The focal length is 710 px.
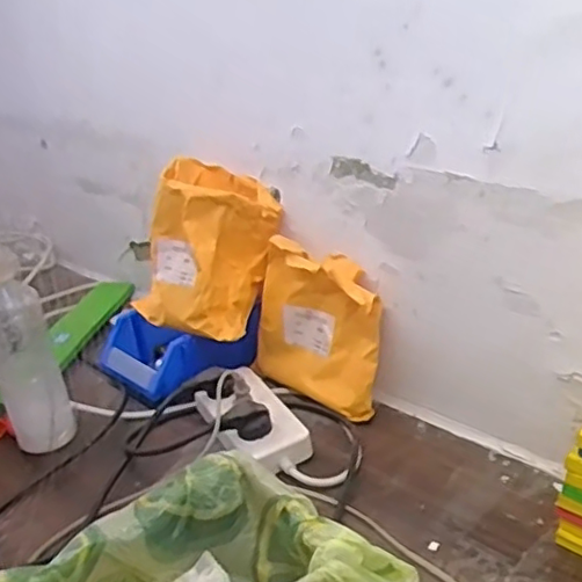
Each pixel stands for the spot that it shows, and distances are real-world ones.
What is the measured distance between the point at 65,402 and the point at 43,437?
0.043 metres

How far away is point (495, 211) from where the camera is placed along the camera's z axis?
1.913 feet

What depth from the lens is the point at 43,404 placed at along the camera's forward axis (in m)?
0.727

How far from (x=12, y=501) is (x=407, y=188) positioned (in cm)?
47.5

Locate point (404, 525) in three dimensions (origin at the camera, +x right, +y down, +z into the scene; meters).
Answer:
(0.098, 0.203, 0.597)

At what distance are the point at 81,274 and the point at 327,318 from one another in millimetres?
647

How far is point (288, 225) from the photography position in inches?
30.74

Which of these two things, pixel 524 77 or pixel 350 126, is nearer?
pixel 524 77

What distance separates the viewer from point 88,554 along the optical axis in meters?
0.459

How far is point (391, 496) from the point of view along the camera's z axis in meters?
0.630

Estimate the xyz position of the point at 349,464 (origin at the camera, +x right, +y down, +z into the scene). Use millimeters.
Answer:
(56, 165, 664)

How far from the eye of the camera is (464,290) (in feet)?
2.113

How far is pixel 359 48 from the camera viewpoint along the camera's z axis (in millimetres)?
635

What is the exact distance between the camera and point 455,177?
60.5 centimetres

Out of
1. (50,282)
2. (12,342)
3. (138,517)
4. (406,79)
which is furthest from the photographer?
(50,282)

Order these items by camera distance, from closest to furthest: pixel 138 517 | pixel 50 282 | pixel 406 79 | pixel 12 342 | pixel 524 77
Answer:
pixel 138 517
pixel 524 77
pixel 406 79
pixel 12 342
pixel 50 282

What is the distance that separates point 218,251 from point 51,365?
21.1 centimetres

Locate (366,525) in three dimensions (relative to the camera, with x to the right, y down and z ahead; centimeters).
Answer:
(6.6, 20.3, 59.9)

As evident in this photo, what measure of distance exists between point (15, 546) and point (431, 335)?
16.96 inches

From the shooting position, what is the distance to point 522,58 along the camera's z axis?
535 mm

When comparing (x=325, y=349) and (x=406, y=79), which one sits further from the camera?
(x=325, y=349)

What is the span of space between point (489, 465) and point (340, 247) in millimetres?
265

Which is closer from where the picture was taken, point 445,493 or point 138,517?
point 138,517
